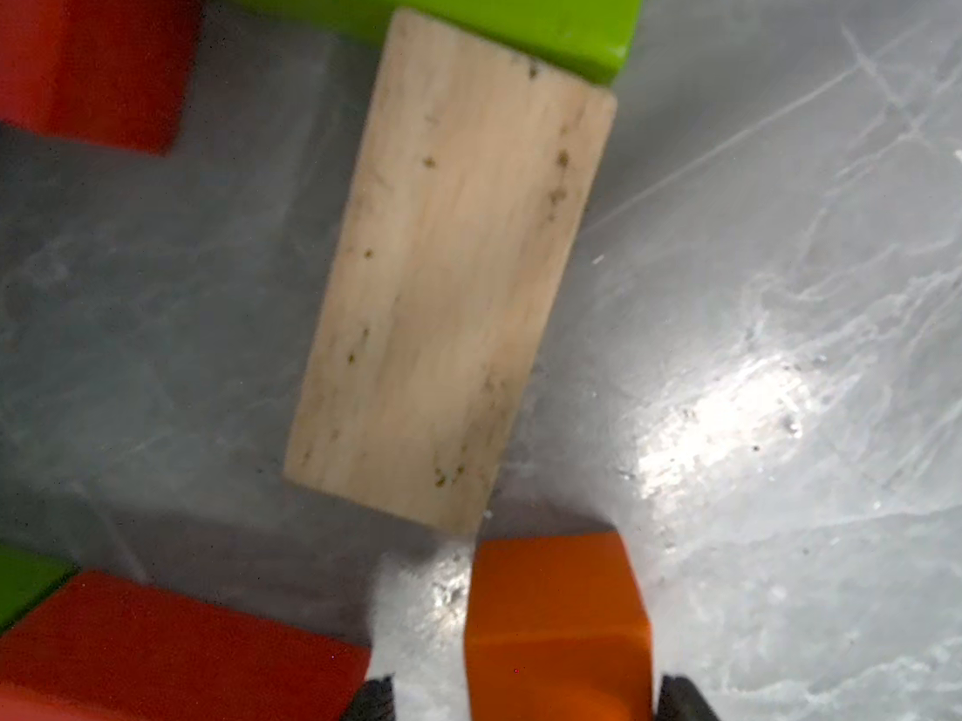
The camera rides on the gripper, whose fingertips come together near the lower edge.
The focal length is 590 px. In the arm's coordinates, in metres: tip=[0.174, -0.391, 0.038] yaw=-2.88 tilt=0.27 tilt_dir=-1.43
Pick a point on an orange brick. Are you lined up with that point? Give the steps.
Orange brick: pixel (561, 712)
Going straight down, the gripper lands at: (546, 705)
Error right in the image ≈ 0.002 m
Error up in the image ≈ 0.004 m
Image right, in the arm's axes = (cos(yaw), sin(yaw)) = (cos(-2.88), sin(-2.88)) = (-0.966, -0.259)
Image up, in the arm's axes = (-sin(yaw), cos(yaw)) = (0.259, -0.966)
Move = error right * image right + error up * image up = 0.002 * (-0.966, -0.259) + 0.004 * (0.259, -0.966) = (-0.001, -0.004) m
New position = tip + move = (0.174, -0.391) + (-0.001, -0.004) = (0.173, -0.395) m
Length of the move = sqrt((-0.001)^2 + (-0.004)^2) = 0.004 m
Lined up (within 0.02 m)? 0.004 < 0.02, so yes
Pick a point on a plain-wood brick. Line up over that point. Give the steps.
Plain-wood brick: pixel (450, 275)
Going straight down, the gripper lands at: (546, 705)
Error right in the image ≈ -0.012 m
Error up in the image ≈ 0.065 m
Image right, in the arm's axes = (cos(yaw), sin(yaw)) = (cos(-2.88), sin(-2.88)) = (-0.966, -0.259)
Image up, in the arm's axes = (-sin(yaw), cos(yaw)) = (0.259, -0.966)
Move = error right * image right + error up * image up = -0.012 * (-0.966, -0.259) + 0.065 * (0.259, -0.966) = (0.028, -0.060) m
New position = tip + move = (0.174, -0.391) + (0.028, -0.060) = (0.202, -0.451) m
Length of the move = sqrt(0.028^2 + (-0.060)^2) = 0.066 m
Already lined up (within 0.02 m)? 0.066 >= 0.02, so no
